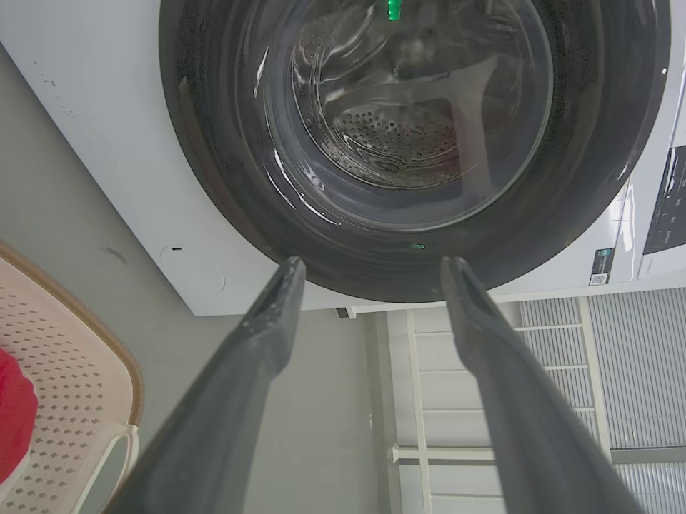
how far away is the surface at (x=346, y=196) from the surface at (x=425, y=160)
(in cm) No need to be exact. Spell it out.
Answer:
twelve centimetres
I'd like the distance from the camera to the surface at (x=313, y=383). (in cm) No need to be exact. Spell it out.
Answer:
one hundred eighteen centimetres
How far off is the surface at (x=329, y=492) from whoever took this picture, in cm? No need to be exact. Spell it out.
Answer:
one hundred nineteen centimetres
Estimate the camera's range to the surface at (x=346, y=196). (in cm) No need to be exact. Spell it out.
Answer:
forty-eight centimetres
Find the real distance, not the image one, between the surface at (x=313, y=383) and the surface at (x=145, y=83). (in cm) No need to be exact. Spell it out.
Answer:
ninety-eight centimetres
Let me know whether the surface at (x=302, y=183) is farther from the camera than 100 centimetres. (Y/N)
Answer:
N
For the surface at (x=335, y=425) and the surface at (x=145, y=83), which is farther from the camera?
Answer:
the surface at (x=335, y=425)
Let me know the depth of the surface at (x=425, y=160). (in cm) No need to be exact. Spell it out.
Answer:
forty-five centimetres
